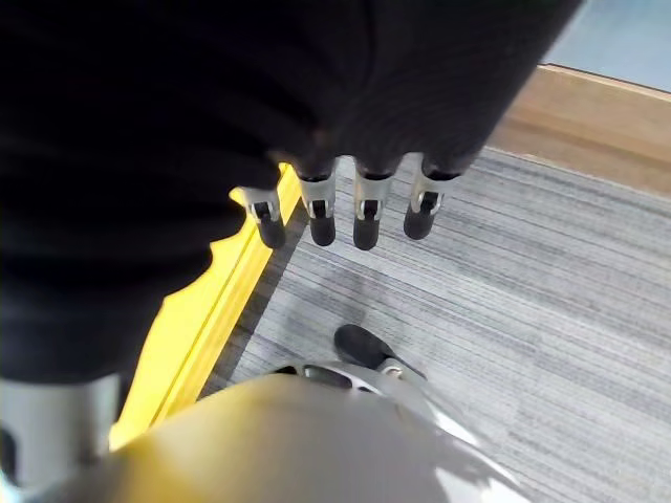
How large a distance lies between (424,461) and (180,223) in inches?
4.49

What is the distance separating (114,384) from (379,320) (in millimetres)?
568

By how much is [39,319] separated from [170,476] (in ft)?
0.20

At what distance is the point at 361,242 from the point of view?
228 millimetres

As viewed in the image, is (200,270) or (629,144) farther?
(629,144)

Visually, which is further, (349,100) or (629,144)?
(629,144)

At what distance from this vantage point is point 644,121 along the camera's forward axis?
0.48 metres

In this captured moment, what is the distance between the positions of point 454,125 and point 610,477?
70.0cm

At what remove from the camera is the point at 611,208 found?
58.4 centimetres

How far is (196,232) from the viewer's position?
0.06m

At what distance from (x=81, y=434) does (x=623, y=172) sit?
31.36 inches

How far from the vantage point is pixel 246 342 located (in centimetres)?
64.9

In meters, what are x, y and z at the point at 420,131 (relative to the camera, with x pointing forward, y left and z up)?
(0.081, -0.025, 0.033)

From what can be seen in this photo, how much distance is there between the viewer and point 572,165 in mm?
610

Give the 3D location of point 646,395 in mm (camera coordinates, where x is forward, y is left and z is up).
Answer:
(521, -520, -205)

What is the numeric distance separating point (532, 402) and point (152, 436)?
2.035ft

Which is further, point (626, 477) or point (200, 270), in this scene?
point (626, 477)

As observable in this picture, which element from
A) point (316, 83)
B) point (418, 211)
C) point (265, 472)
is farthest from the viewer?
point (418, 211)

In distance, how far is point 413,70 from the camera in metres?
0.06

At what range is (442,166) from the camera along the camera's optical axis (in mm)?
99

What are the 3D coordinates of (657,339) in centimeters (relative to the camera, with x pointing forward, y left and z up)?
(53.4, -55.1, -11.7)

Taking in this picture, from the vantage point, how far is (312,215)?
164mm

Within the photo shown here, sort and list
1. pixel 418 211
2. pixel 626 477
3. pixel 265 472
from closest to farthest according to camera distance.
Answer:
pixel 265 472, pixel 418 211, pixel 626 477
